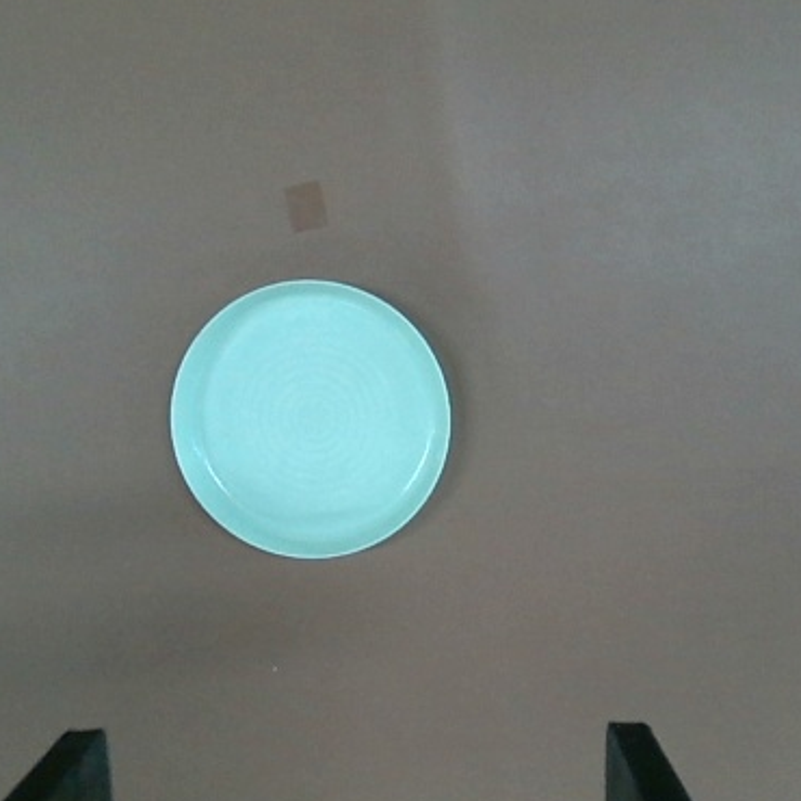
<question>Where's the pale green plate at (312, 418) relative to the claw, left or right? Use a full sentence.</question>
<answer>The side of the gripper that the pale green plate at (312, 418) is on is the left.</answer>
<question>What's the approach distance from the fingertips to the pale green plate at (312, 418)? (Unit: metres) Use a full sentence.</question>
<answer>Moving straight along its axis, the tool tip reaches the level of the pale green plate at (312, 418) after 0.405 m.</answer>
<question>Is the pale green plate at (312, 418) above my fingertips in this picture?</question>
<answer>Yes.</answer>
